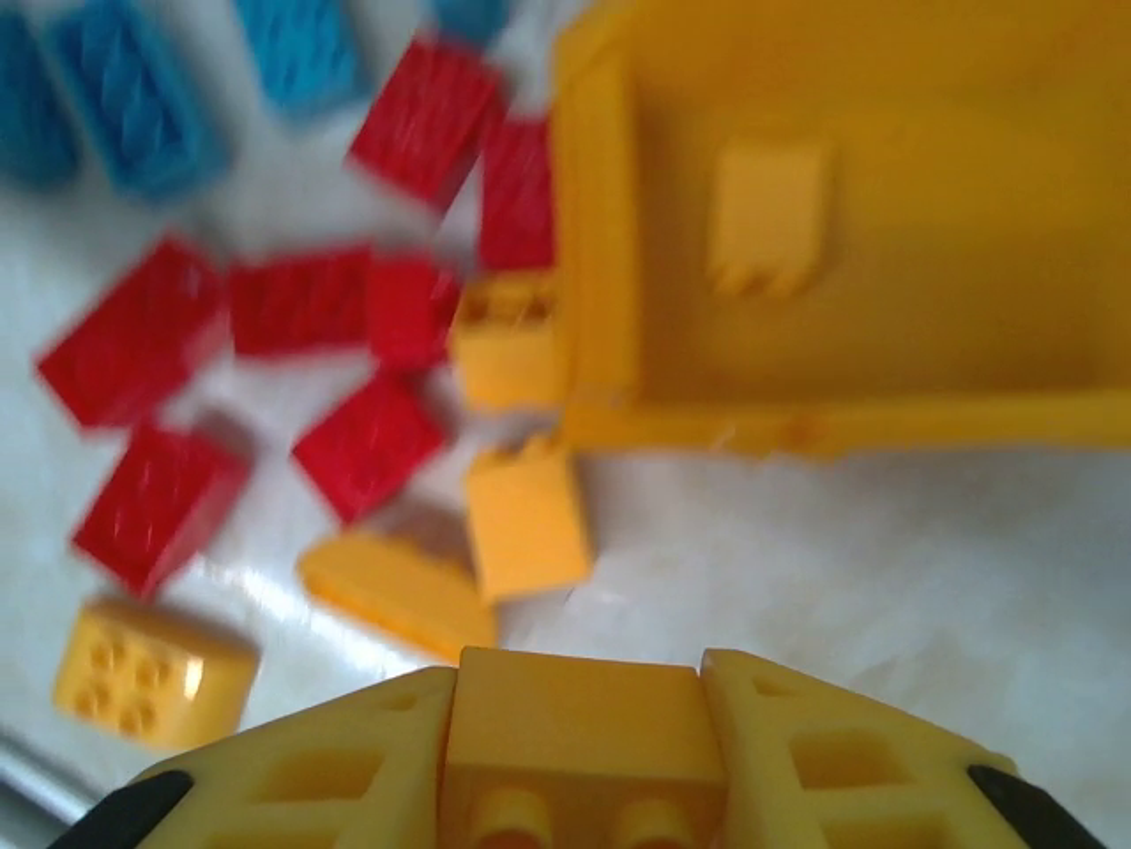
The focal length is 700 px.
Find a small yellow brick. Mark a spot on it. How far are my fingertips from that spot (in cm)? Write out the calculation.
Where the fingertips would meet: at (570, 695), depth: about 9.3 cm
Small yellow brick: at (523, 499), depth: about 20.0 cm
Forward = object depth - fingertip depth = 20.0 - 9.3 = 10.7 cm
Right of the fingertips: about -1.3 cm
Down from the fingertips: about -1.6 cm
Distance = sqrt(forward^2 + right^2 + down^2) = sqrt(10.7^2 + (-1.3)^2 + (-1.6)^2) = 10.9 cm
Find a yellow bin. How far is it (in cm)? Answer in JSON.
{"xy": [909, 167], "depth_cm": 22.1}
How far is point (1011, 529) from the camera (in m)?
0.219
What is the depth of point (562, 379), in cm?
20.2
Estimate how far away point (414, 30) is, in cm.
23.8
